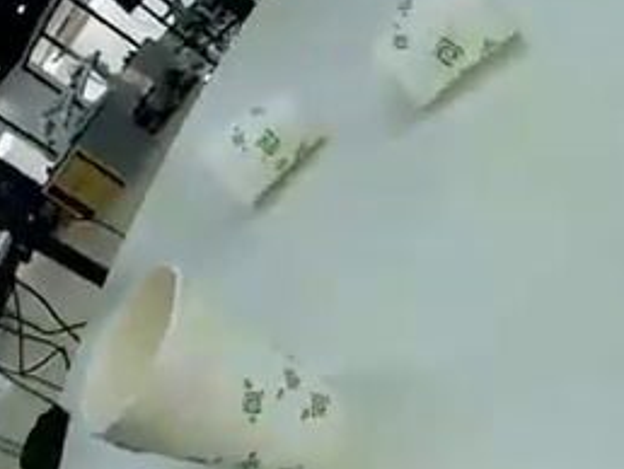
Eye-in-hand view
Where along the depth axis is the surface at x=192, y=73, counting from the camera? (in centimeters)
~508.8 cm.

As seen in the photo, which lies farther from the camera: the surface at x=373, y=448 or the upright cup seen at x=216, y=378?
The surface at x=373, y=448.

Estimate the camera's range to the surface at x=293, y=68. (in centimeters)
~57.8 cm.

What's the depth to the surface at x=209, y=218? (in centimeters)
~48.8 cm.

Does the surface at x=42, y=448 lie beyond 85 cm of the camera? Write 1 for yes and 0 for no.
0

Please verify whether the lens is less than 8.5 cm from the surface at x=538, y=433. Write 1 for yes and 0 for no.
0

